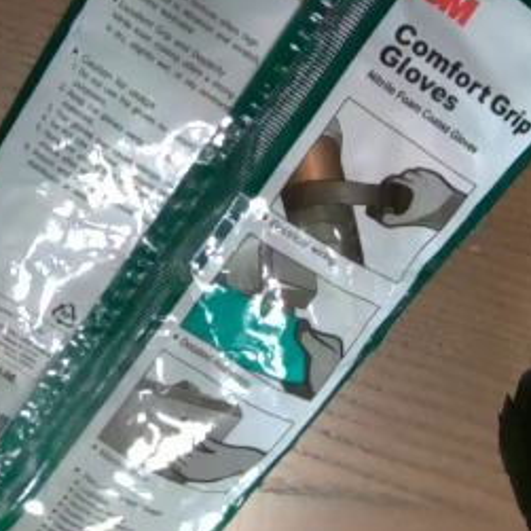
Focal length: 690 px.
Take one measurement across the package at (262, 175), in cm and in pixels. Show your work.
Actual size ≈ 13.1 cm
Endpoints: (70, 9), (408, 301)
Apparent size = √((408 - 70)² + (301 - 9)²) = 447 px
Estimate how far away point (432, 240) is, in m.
0.203
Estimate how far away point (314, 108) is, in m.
0.188
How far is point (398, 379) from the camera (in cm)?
23.0
